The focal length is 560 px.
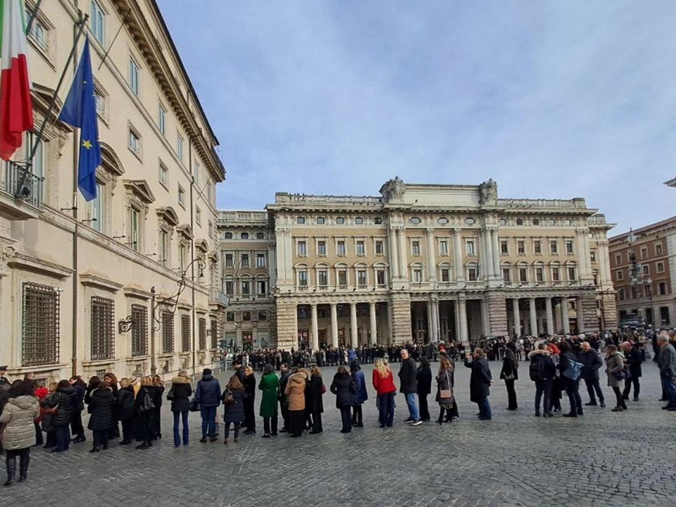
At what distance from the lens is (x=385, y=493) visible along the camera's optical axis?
664 centimetres

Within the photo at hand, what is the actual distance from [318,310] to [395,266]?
10.2 meters

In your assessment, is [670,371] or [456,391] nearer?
[670,371]

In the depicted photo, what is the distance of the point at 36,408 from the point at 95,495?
163cm

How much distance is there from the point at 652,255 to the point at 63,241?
74148 mm

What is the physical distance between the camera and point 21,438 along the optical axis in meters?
7.35

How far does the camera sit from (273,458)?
879 centimetres

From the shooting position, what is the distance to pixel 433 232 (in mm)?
64208

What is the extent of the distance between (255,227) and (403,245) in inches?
669

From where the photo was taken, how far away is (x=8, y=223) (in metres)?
11.1

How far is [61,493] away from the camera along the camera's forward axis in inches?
279

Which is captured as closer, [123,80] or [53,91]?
[53,91]

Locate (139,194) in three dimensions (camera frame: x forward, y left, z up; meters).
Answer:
(19.34, 6.93, 2.05)

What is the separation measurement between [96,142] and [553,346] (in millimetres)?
12168

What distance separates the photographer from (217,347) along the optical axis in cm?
3865

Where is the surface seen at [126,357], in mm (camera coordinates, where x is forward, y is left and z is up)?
(17510, 6679, -3279)

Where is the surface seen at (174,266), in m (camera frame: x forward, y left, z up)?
(24.69, 7.25, -0.58)

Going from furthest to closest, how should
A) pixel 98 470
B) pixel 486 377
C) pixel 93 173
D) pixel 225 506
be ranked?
pixel 93 173 → pixel 486 377 → pixel 98 470 → pixel 225 506

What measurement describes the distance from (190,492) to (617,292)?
8223 centimetres

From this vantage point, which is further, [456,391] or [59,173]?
[456,391]

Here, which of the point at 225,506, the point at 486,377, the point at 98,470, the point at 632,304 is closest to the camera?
the point at 225,506

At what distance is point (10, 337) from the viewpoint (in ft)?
35.9

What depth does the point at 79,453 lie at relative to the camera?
9.57 metres
